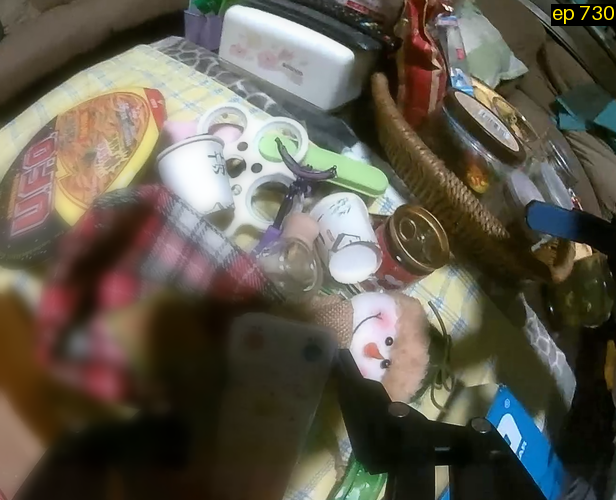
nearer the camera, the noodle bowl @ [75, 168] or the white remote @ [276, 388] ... white remote
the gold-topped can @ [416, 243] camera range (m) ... 0.18
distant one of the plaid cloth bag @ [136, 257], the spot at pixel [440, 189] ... spot at pixel [440, 189]
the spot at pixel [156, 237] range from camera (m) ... 0.13
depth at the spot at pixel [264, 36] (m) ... 0.24
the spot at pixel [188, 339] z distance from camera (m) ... 0.12
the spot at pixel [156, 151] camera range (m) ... 0.14
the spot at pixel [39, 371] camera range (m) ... 0.12
